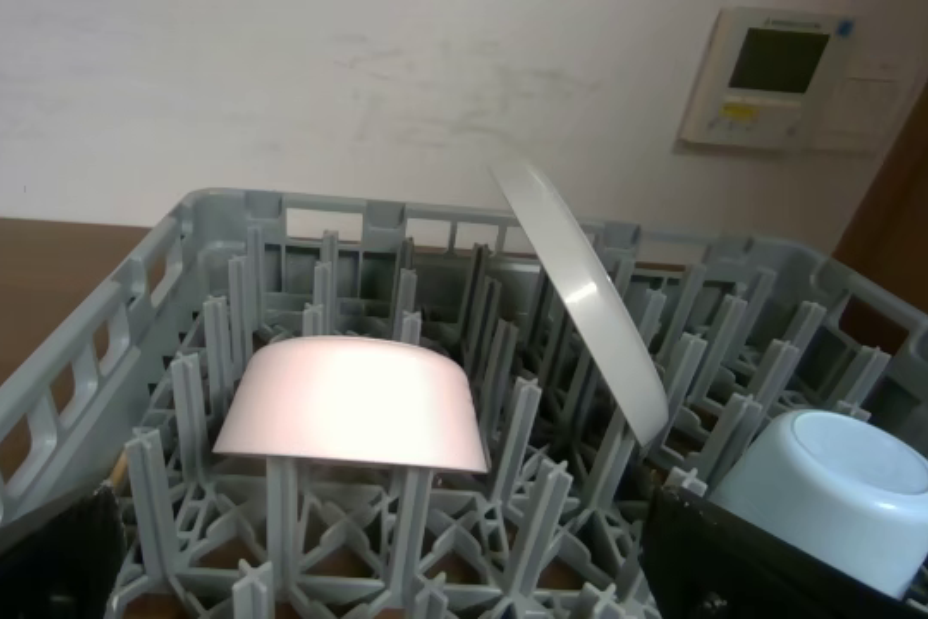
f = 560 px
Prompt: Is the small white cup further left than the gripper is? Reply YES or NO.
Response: NO

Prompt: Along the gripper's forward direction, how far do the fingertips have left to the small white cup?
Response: Around 83 mm

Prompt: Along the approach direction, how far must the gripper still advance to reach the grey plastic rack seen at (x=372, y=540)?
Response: Around 133 mm

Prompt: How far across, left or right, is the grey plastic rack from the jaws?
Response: 6 mm left

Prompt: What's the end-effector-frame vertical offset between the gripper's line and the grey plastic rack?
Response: 150 mm down

